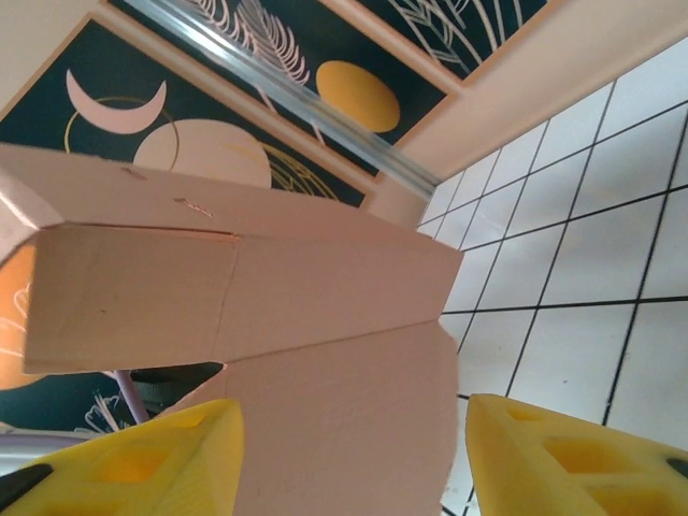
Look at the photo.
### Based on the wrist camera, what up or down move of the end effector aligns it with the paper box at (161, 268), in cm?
Up: 2.5 cm

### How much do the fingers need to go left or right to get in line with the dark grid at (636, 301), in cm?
Right: 21.4 cm

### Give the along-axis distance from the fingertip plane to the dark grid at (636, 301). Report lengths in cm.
Approx. 19.9 cm

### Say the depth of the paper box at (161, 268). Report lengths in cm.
Approx. 10.4 cm

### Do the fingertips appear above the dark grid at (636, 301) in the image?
No

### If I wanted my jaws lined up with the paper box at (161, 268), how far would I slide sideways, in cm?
Left: 4.7 cm

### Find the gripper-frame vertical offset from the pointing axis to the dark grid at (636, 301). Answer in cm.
Down: 9.2 cm

